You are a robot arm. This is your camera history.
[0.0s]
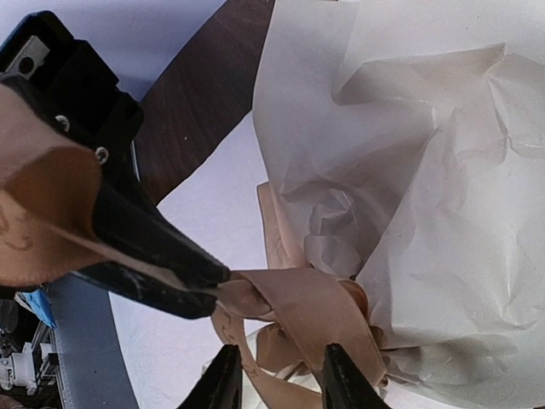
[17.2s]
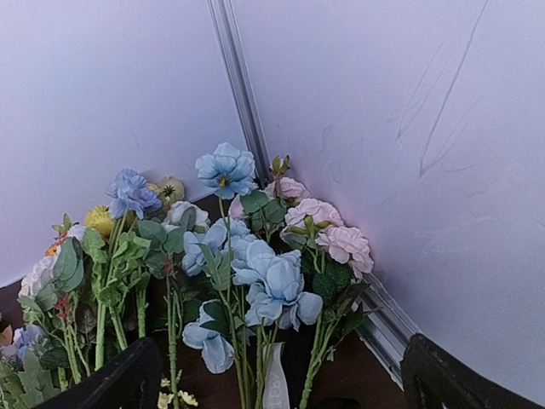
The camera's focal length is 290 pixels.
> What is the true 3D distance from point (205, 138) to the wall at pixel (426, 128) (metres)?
~0.412 metres
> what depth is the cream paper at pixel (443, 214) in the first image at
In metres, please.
~0.110 metres
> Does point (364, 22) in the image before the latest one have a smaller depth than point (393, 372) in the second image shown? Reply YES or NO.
YES
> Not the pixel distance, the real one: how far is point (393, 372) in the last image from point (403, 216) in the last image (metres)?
~0.141 metres
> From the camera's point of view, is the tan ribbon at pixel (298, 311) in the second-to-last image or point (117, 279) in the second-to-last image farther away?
the tan ribbon at pixel (298, 311) in the second-to-last image
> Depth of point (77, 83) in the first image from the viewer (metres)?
~0.083 metres
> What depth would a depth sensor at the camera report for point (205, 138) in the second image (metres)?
~0.508 metres
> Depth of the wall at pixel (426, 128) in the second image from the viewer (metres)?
~0.173 metres
